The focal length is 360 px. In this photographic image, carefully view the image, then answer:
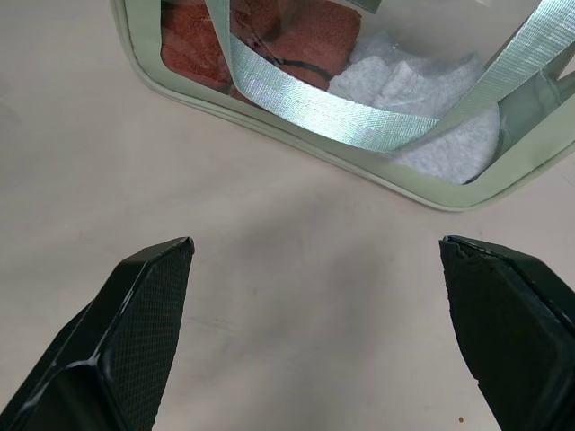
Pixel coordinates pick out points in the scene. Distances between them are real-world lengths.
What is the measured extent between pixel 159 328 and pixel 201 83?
0.534ft

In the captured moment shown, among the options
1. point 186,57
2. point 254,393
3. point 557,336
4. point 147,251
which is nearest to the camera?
point 557,336

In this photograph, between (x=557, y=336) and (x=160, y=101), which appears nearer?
(x=557, y=336)

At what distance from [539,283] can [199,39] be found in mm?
180

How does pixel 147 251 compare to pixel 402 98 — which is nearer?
pixel 147 251

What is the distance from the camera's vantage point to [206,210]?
0.180 metres

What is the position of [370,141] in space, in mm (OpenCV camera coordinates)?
(43, -36, 175)

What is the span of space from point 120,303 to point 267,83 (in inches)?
5.44

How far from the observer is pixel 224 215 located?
0.180 metres

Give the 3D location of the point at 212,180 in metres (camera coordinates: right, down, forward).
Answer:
(-0.038, -0.018, 0.190)

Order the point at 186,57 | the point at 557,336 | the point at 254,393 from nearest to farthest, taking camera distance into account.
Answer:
the point at 557,336
the point at 254,393
the point at 186,57

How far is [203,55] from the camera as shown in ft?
0.618

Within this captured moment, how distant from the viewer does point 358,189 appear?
0.204 m

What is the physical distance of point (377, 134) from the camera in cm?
17.4

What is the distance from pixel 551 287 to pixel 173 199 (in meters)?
0.157

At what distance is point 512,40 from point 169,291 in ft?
0.471

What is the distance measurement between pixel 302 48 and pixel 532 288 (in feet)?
0.541

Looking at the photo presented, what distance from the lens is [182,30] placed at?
0.181 m

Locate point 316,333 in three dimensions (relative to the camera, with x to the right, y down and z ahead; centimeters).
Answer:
(1.5, 5.2, 15.5)

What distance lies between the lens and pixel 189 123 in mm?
207

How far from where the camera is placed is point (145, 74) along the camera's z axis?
0.684ft

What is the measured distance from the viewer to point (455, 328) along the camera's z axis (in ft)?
0.296
